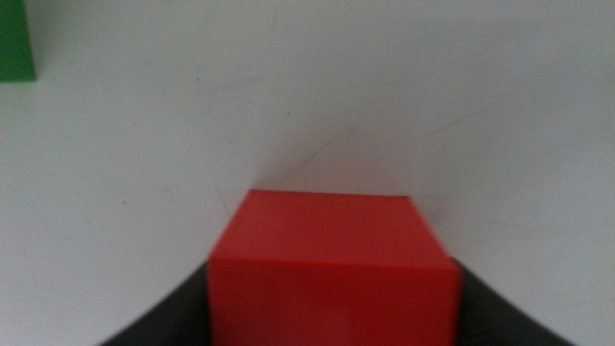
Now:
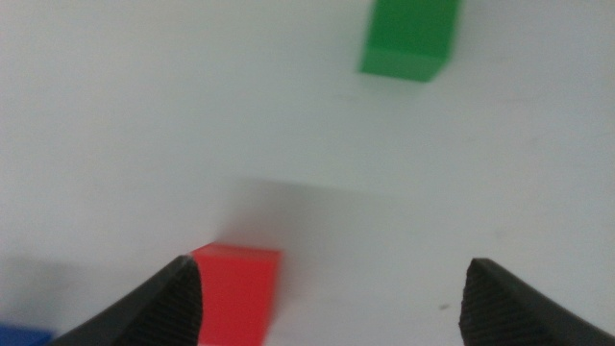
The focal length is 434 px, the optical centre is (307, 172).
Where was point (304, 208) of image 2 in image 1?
out of view
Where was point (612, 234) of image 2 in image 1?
hidden
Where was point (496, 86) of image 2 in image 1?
[215, 38]
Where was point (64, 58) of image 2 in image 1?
out of view
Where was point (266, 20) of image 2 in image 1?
out of view
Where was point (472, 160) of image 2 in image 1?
[200, 212]
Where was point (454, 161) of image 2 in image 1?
[165, 221]
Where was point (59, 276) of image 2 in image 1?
out of view
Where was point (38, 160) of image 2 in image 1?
out of view
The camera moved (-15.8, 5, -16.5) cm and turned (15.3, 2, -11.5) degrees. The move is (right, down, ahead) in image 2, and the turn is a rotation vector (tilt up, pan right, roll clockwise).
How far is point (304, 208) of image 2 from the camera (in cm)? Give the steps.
Match in image 1: out of view, so can't triangulate
Estimated depth ≈ 30.4 cm
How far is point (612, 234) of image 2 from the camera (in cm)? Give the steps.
Match in image 1: hidden, so can't triangulate
Estimated depth ≈ 29.4 cm
